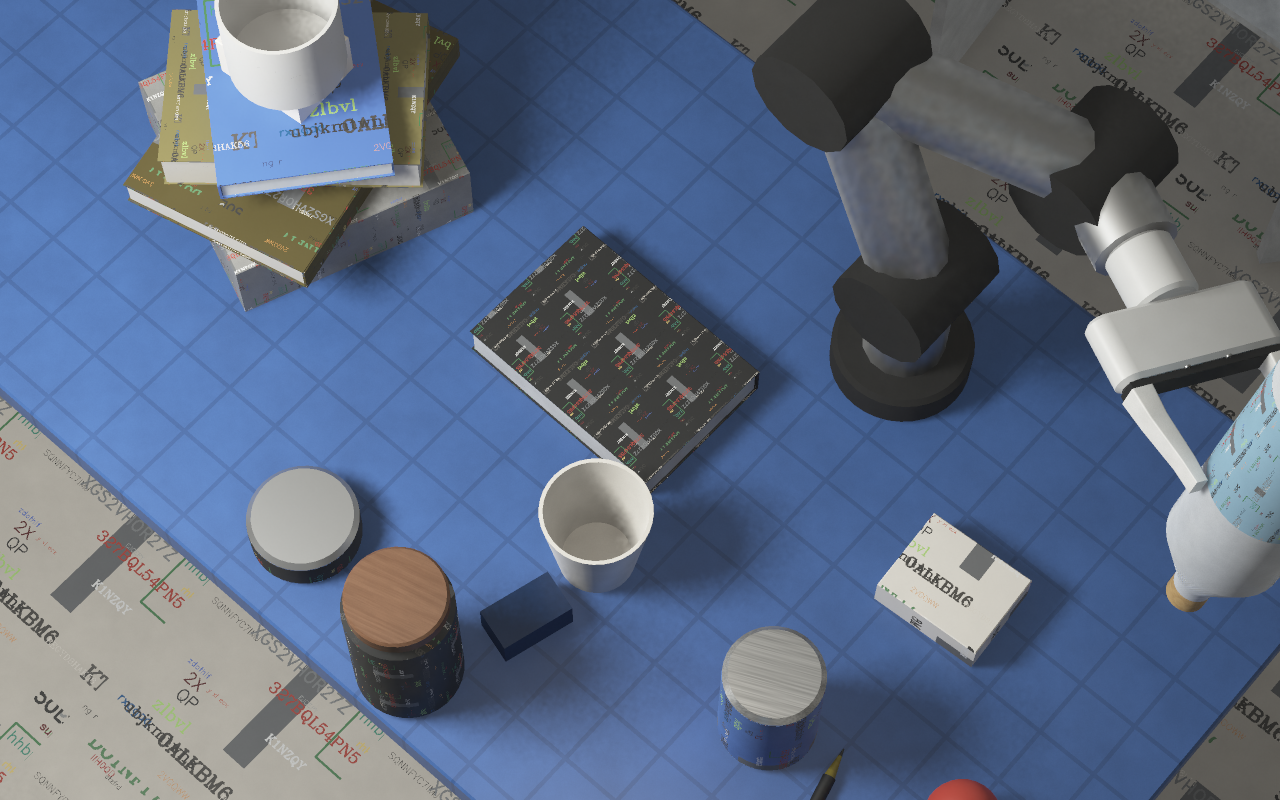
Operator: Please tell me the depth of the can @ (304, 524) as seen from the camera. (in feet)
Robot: 7.0
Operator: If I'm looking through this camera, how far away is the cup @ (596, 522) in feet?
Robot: 7.1
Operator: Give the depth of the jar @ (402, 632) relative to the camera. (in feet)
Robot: 6.5
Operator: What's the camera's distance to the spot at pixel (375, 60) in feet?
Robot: 7.1
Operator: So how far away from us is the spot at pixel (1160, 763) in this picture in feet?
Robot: 6.9
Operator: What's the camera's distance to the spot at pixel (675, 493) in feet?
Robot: 7.1
